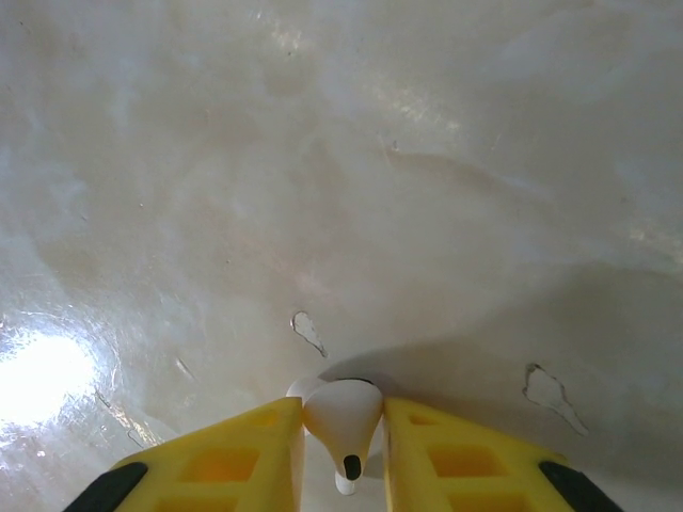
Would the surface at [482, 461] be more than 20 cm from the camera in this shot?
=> No.
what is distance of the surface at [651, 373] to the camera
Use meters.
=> 0.073 m.
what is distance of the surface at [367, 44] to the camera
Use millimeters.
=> 77 mm.
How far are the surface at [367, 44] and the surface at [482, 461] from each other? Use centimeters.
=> 7.6 cm.
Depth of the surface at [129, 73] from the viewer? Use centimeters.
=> 9.9 cm.
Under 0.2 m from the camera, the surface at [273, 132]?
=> Yes.
